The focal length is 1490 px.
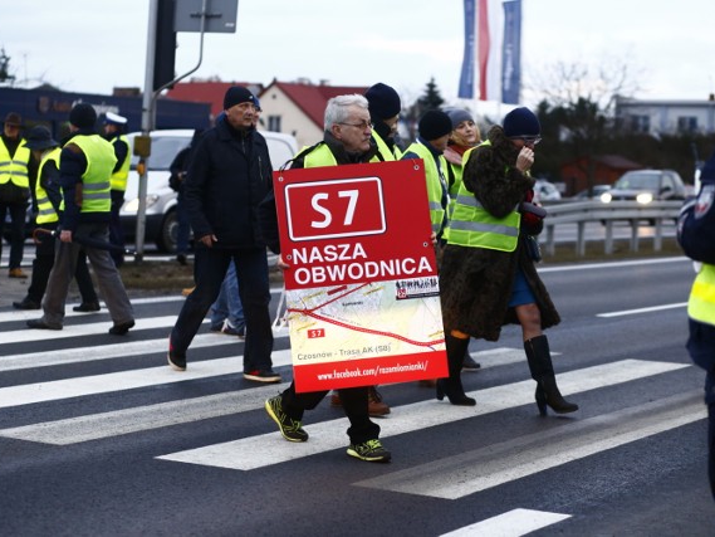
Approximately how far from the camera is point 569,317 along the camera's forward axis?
1512 cm

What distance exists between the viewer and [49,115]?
50.2 m

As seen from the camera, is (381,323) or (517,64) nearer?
(381,323)

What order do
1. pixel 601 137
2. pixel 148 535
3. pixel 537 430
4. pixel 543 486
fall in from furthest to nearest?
1. pixel 601 137
2. pixel 537 430
3. pixel 543 486
4. pixel 148 535

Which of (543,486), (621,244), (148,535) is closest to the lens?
(148,535)

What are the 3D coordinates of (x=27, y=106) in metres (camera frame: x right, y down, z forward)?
(-11.20, -5.49, 50.51)

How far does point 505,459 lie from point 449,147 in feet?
10.6

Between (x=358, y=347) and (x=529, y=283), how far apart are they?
1.99m

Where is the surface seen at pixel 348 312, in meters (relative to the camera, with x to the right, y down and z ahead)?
(-0.04, 0.22, 7.40)

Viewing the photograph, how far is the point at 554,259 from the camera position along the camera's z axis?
77.1ft

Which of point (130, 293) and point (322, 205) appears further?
point (130, 293)

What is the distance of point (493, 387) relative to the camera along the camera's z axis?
33.6ft

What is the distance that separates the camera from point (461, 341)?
926cm

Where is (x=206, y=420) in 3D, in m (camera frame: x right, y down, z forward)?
(-0.87, 0.87, 8.57)

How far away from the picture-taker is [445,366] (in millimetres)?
7514

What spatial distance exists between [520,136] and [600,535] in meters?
3.25

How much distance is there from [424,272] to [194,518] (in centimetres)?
193

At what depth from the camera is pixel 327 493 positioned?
6.77 m

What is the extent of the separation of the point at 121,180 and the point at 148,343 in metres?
6.81

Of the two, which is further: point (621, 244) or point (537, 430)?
point (621, 244)

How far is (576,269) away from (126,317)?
10.7 m

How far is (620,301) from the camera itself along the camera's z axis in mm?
17176

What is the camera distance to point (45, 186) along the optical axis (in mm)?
13870
